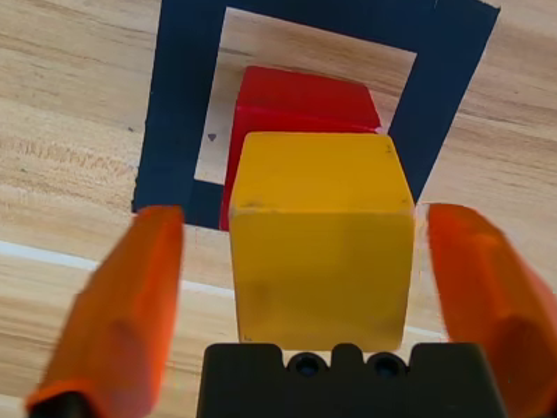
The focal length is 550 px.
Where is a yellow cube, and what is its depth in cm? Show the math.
Location: (323, 209)
Endpoints: (231, 241), (412, 241)
Apparent size = 412 − 231 = 181 px
True size ≈ 3.7 cm
Distance = focal length × true size / apparent size = 550 × 3.7 / 181 = 11.2 cm
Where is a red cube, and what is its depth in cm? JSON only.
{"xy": [282, 101], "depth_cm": 15.4}
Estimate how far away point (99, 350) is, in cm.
9.3
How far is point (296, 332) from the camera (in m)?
0.122
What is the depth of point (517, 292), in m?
0.108
